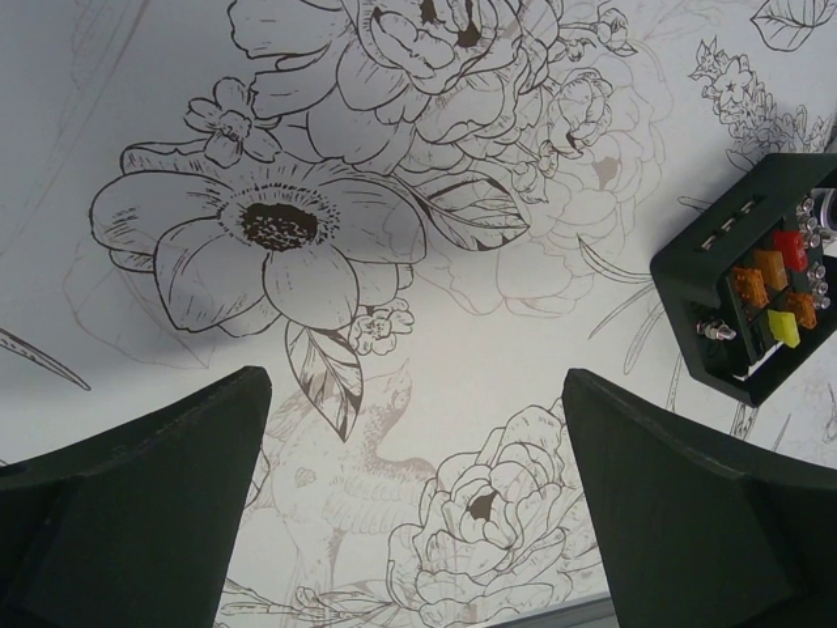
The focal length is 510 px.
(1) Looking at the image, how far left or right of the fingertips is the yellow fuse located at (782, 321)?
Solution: 17.2 cm to the right
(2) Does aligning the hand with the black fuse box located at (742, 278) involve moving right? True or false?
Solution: true
